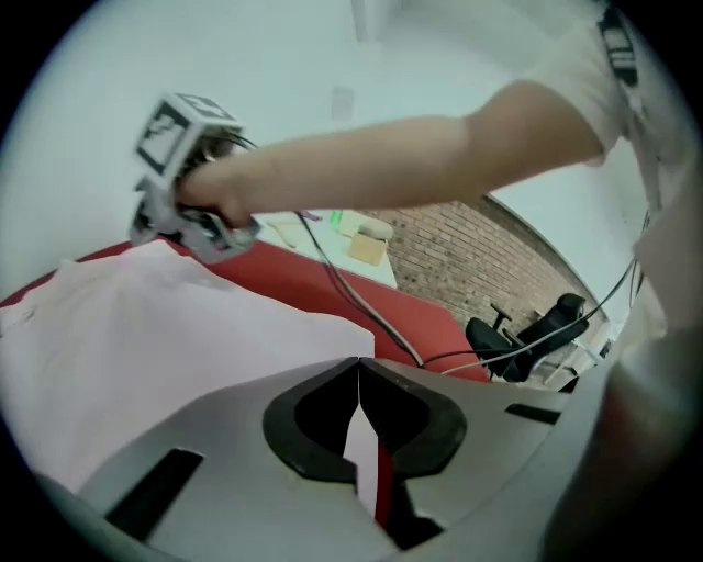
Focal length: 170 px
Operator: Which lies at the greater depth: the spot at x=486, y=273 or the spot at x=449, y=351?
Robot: the spot at x=486, y=273
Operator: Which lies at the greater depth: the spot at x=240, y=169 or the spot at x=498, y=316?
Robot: the spot at x=498, y=316
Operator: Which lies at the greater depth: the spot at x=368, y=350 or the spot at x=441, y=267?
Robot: the spot at x=441, y=267
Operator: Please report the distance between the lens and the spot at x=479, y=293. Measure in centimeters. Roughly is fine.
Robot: 142cm
